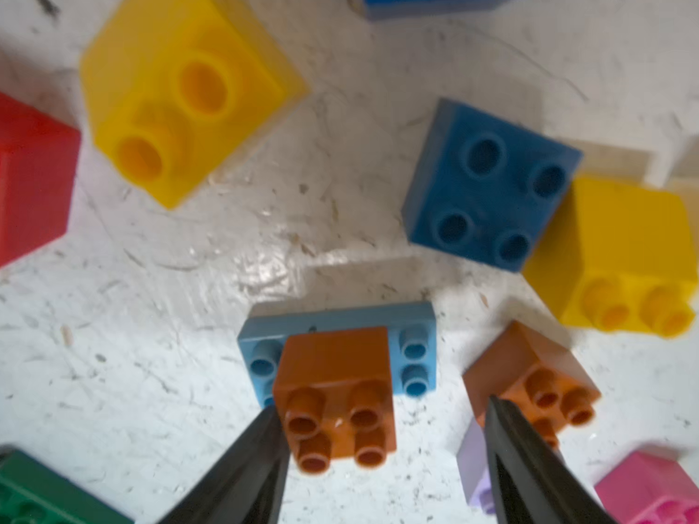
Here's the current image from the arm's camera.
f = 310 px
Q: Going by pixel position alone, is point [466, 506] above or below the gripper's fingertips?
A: below
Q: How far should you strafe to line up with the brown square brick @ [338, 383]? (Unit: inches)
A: left 0.5 in
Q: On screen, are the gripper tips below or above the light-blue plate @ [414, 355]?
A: below
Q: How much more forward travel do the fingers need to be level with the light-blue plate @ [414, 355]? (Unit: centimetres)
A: 1.4 cm
